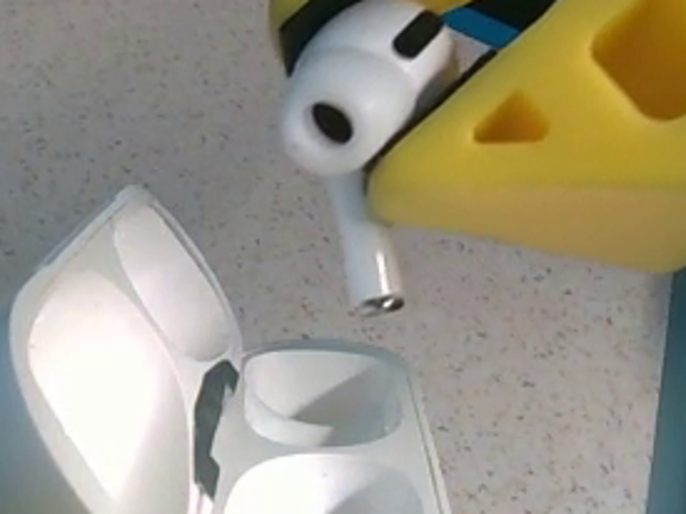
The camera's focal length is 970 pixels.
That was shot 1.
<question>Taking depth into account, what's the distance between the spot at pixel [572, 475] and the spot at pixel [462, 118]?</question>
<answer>I get 33.3 cm.</answer>
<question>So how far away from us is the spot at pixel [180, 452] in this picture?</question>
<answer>Its depth is about 7.4 cm.</answer>
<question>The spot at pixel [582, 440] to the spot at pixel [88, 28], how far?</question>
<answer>Looks like 34.2 cm.</answer>
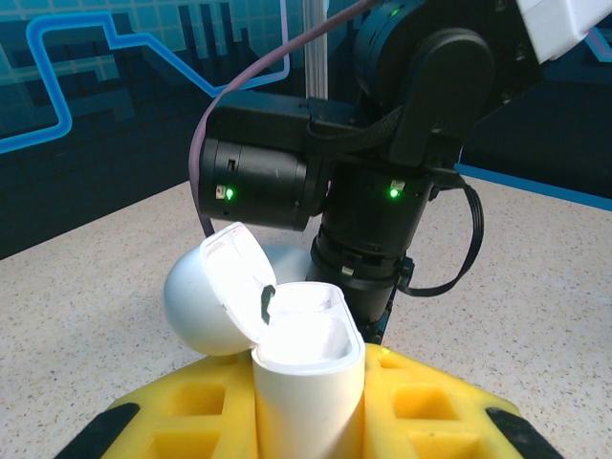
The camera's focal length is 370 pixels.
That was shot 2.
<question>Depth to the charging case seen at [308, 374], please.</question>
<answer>Close to 6.0 cm.</answer>
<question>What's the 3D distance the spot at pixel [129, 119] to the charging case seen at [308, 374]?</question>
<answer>About 65.6 cm.</answer>
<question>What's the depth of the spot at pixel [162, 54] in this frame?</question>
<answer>I'd estimate 61.6 cm.</answer>
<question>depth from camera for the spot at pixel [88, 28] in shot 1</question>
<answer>Depth: 53.8 cm.</answer>
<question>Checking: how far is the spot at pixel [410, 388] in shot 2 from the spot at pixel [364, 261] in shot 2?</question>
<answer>About 14.7 cm apart.</answer>
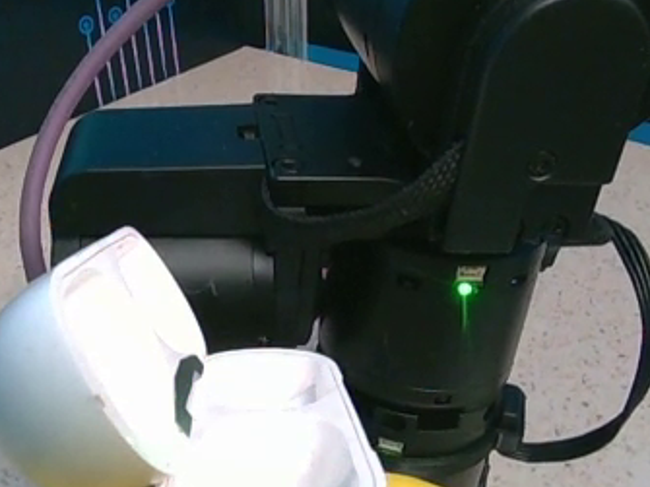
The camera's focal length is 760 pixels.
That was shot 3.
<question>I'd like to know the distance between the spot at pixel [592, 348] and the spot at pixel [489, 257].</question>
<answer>Around 30.9 cm.</answer>
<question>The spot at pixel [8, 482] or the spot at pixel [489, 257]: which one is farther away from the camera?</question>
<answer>The spot at pixel [8, 482] is the more distant one.</answer>
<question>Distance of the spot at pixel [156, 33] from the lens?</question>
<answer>It's roughly 78.5 cm from the lens.</answer>
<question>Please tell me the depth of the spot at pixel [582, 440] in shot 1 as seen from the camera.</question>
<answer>41.2 cm or so.</answer>
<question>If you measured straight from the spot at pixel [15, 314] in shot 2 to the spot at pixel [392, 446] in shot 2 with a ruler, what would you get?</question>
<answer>It's about 52.5 cm.</answer>
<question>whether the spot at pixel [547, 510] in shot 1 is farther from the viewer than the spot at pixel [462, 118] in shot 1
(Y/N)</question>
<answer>Y</answer>
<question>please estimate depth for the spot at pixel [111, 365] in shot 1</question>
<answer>Maybe 7.1 cm.</answer>
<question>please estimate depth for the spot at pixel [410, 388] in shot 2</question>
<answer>The camera is 6.7 cm from the spot at pixel [410, 388] in shot 2.</answer>
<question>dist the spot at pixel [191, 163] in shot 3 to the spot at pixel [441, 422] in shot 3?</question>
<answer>I get 9.8 cm.</answer>
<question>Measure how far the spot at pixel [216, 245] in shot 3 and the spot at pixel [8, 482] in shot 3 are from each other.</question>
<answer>Somewhere around 26.3 cm.</answer>
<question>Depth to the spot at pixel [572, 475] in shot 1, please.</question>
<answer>Somewhere near 39.6 cm.</answer>
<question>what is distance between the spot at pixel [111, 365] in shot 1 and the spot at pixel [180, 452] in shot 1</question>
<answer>About 0.9 cm.</answer>
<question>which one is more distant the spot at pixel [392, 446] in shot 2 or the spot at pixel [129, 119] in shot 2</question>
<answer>The spot at pixel [129, 119] in shot 2, by depth.</answer>
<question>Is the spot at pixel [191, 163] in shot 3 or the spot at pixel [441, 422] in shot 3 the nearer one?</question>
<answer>That would be the spot at pixel [191, 163] in shot 3.</answer>
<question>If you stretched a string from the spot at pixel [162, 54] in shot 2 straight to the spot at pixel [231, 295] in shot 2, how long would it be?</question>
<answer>67.0 cm or so.</answer>
